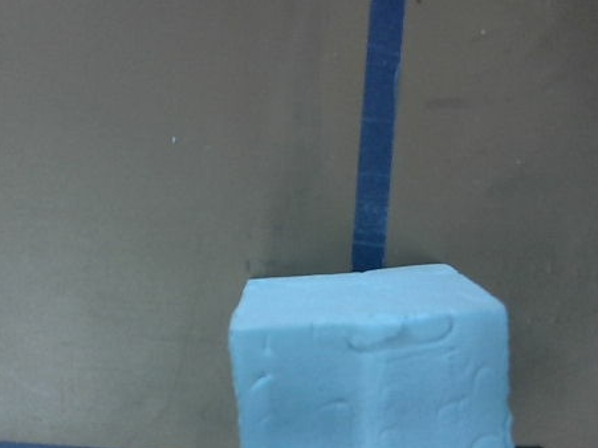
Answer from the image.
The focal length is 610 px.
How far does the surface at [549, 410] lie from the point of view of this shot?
0.191 meters
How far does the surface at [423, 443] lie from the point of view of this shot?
0.132 meters
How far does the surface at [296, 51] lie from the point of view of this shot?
0.181 meters
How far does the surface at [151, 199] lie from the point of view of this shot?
0.185 meters
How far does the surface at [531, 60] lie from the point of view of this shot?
0.180 meters
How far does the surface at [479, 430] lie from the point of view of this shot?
0.132 meters
